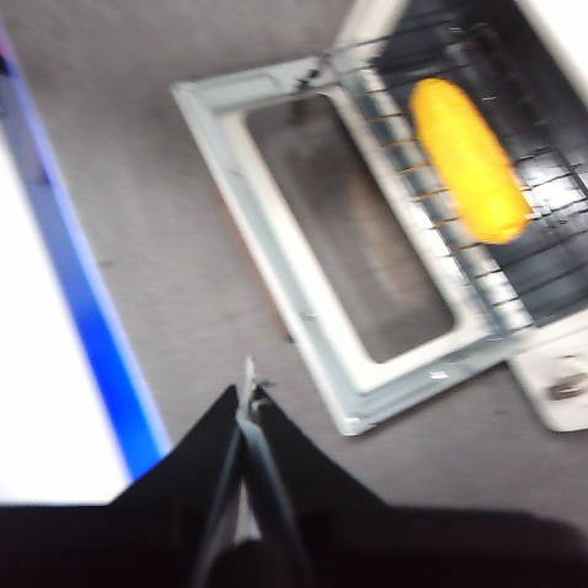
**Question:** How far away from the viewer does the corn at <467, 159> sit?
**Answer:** 393 mm.

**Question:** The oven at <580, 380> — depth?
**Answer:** 377 mm.

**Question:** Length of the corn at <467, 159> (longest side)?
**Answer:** 138 mm.

